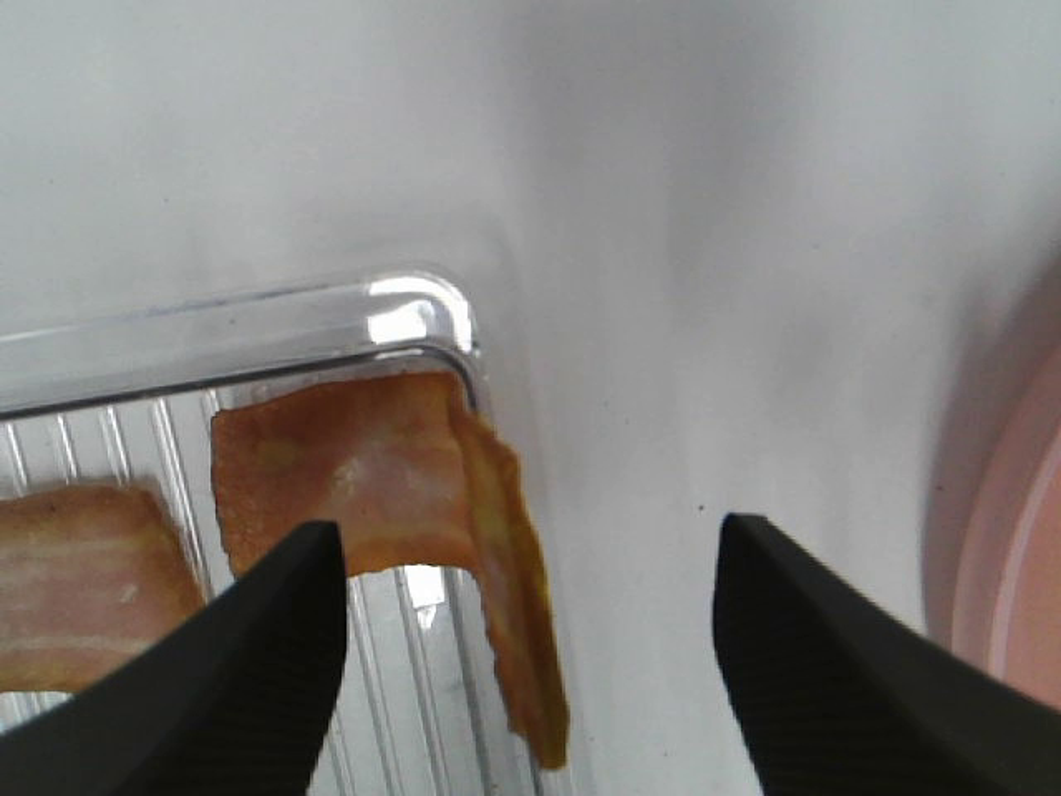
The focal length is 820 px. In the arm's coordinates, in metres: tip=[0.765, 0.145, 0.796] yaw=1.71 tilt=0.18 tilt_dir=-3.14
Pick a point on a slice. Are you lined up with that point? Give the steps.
Slice: pixel (96, 584)
Spot straight below the gripper: (526, 576)
Gap right in the picture ≈ -0.090 m
Gap up in the picture ≈ -0.029 m
Picture right, in the arm's axes = (cos(yaw), sin(yaw)) = (cos(1.71), sin(1.71)) = (-0.139, 0.990)
Picture up, in the arm's axes = (-sin(yaw), cos(yaw)) = (-0.990, -0.139)
Move = gap right × picture right + gap up × picture up = -0.090 × (-0.139, 0.990) + (-0.029) × (-0.990, -0.139) = (0.041, -0.085) m
New position = tip + move = (0.765, 0.145) + (0.041, -0.085) = (0.806, 0.060) m
Distance to move = √(0.041² + (-0.085)²) = 0.094 m
Lined up (within 0.02 m)? 0.094 ≥ 0.02, so no
